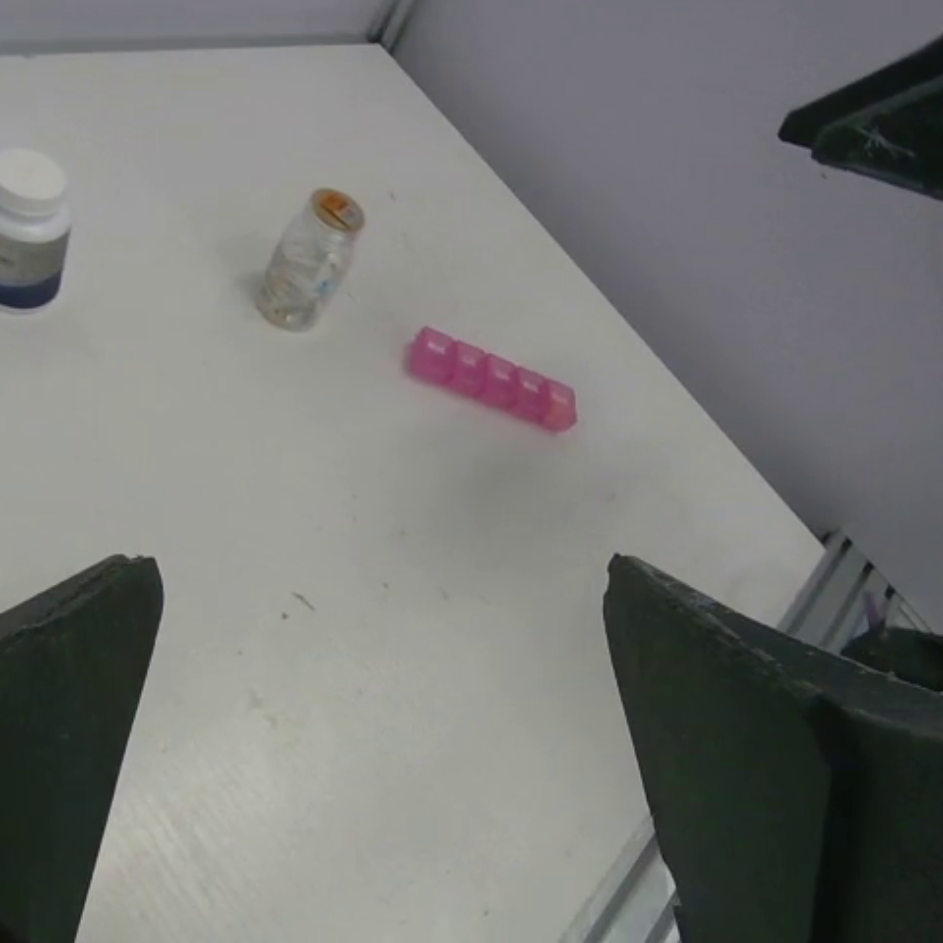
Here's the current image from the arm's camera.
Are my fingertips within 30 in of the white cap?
Yes.
